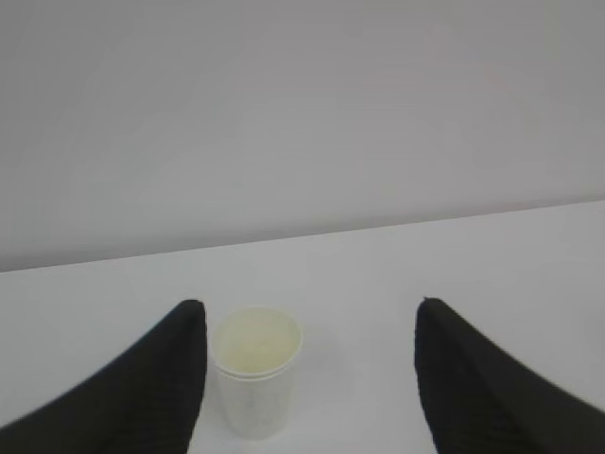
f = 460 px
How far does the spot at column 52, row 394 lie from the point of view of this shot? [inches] 15.8 inches
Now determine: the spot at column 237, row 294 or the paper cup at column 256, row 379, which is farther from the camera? the spot at column 237, row 294
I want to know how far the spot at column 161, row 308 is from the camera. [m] 0.496 meters
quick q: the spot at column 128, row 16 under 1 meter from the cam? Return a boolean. true
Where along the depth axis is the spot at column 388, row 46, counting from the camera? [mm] 529 millimeters
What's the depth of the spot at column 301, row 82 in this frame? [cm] 53.2 centimeters
